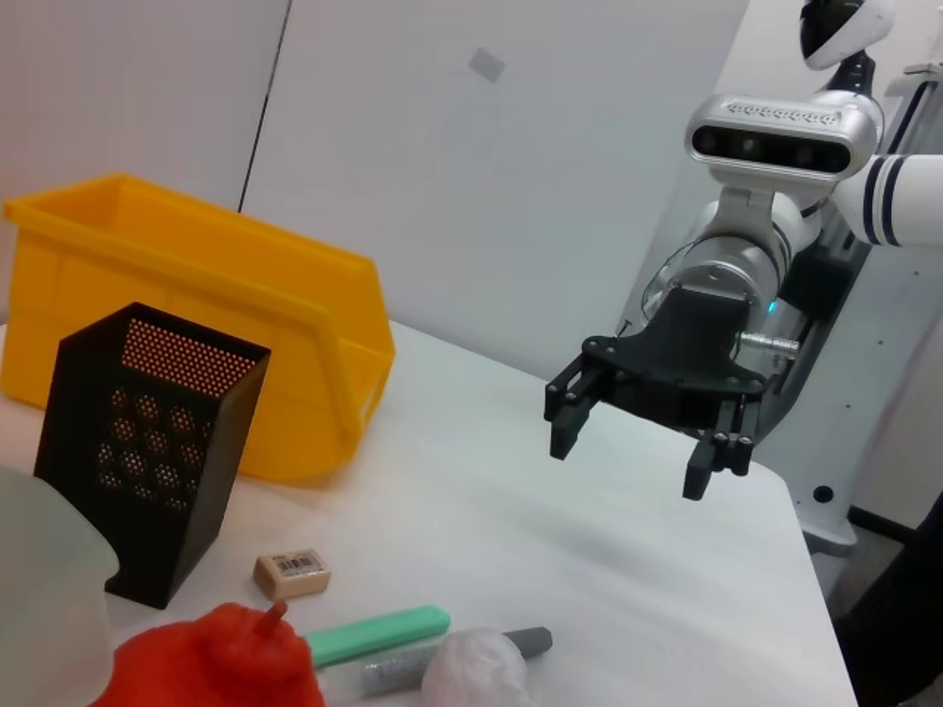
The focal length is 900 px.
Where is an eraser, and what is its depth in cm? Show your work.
Pixel: (291, 573)
Edge pixels: (253, 581), (329, 571)
Span in the image = sqrt((329 - 253)**2 + (581 - 571)**2) = 77 px
Physical span ~ 3.7 cm
Distance = focal length * physical span / span in the image = 900 * 3.7 / 77 = 43.2 cm
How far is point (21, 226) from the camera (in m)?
0.484
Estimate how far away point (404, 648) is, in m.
0.436
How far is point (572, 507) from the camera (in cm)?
63.8
